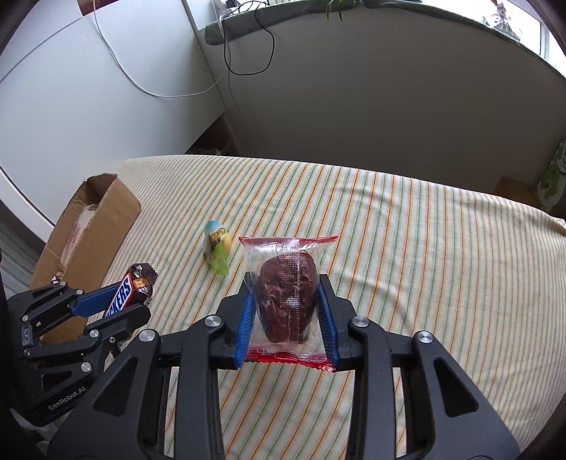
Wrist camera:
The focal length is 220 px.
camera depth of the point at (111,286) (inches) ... 5.3
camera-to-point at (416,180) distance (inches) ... 7.6
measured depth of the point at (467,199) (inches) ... 6.5
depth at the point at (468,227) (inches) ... 6.0
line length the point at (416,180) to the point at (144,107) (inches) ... 22.9
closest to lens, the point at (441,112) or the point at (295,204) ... point at (295,204)
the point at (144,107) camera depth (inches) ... 15.8
